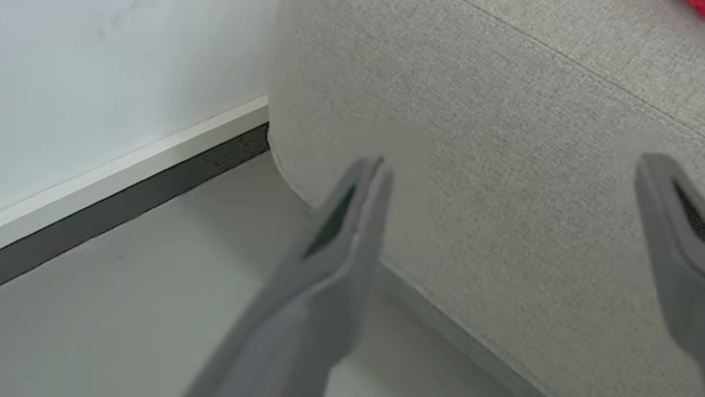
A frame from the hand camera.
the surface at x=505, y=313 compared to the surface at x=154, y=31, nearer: surface at x=505, y=313
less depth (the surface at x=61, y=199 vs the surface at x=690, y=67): surface at x=690, y=67
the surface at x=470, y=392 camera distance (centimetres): 52.0
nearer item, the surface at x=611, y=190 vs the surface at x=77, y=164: surface at x=611, y=190
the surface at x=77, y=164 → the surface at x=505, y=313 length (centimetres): 37.9
